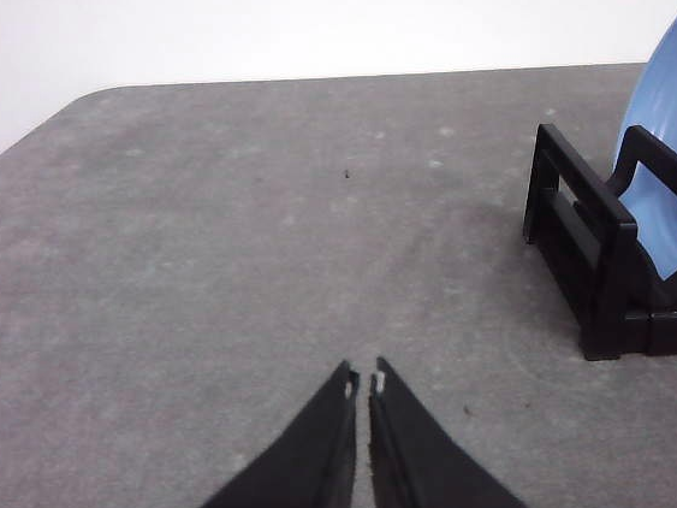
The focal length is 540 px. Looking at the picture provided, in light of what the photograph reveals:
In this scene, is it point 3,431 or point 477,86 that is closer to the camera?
point 3,431

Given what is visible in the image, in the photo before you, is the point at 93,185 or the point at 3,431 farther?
the point at 93,185

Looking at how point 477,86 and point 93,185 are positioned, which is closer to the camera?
point 93,185

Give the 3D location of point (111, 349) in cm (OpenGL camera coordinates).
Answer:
(-12.4, -5.2, -30.8)

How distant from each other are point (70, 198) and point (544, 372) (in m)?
0.40

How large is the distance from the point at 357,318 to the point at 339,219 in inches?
4.42

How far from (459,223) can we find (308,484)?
327 mm

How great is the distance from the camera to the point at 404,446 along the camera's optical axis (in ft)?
0.28

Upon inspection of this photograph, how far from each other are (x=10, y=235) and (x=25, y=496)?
247mm

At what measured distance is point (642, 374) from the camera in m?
0.26

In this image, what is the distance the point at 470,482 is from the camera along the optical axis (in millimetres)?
77

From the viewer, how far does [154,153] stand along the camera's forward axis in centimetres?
53.4

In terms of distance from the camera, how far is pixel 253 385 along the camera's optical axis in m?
0.28

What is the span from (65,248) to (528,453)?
0.34 metres

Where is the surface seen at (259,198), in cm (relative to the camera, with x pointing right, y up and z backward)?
(-6.4, 4.5, -44.2)

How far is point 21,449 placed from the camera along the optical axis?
0.26 metres

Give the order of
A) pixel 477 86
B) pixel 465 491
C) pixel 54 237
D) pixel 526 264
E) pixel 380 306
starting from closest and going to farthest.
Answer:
pixel 465 491, pixel 380 306, pixel 526 264, pixel 54 237, pixel 477 86

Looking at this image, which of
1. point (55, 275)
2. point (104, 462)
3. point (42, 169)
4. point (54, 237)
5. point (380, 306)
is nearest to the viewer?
point (104, 462)

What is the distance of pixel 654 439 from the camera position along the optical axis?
0.23m

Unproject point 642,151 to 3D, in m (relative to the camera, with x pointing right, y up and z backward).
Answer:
(0.174, 0.059, -0.306)

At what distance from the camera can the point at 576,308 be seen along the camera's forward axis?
0.29 meters

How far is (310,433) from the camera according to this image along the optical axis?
0.09 meters

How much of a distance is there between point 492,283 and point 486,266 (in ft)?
0.06
